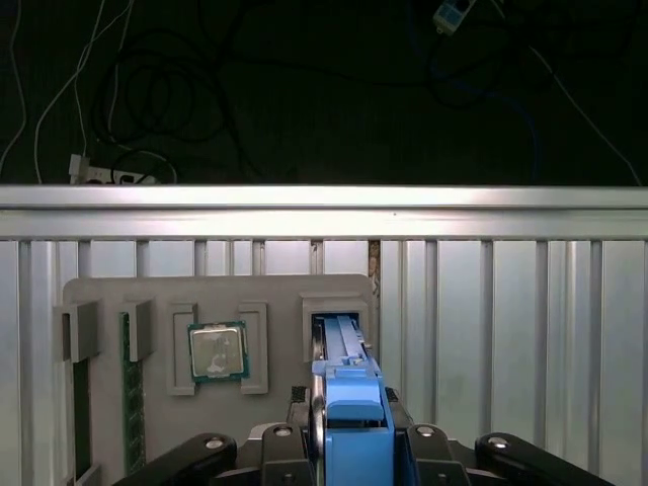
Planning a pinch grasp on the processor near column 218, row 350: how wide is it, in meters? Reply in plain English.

The true width of the processor near column 218, row 350 is 0.036 m.

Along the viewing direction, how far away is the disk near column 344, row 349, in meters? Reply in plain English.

The camera is separated from the disk near column 344, row 349 by 0.173 m.

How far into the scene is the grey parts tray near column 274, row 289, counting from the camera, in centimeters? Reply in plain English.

The grey parts tray near column 274, row 289 appears at a camera distance of 26.9 cm.

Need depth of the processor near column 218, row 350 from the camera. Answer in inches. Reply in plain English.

From where the picture was taken, the processor near column 218, row 350 is about 10.1 in away.

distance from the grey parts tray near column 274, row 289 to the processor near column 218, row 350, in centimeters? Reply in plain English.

The distance of the grey parts tray near column 274, row 289 from the processor near column 218, row 350 is about 5.3 cm.

